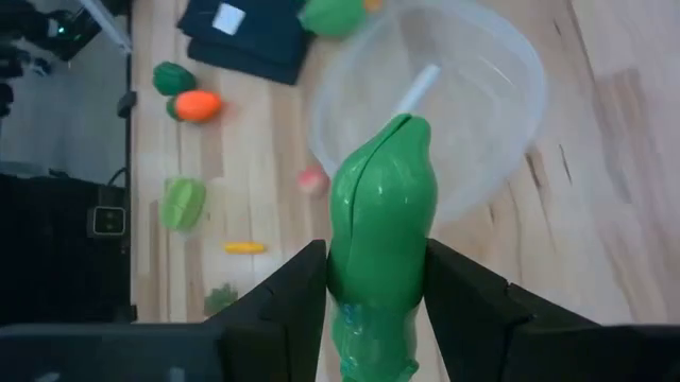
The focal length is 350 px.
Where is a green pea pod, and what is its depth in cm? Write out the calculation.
Location: (384, 194)
Opposite edges: (330, 246), (425, 249)
Span in pixels = sqrt((425 - 330)^2 + (249 - 246)^2) = 95 px
Real span ≈ 2.6 cm
Depth = focal length * real span / span in pixels = 350 * 2.6 / 95 = 9.6 cm
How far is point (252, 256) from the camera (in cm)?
40.4
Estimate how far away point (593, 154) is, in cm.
24.0
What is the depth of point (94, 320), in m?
0.53
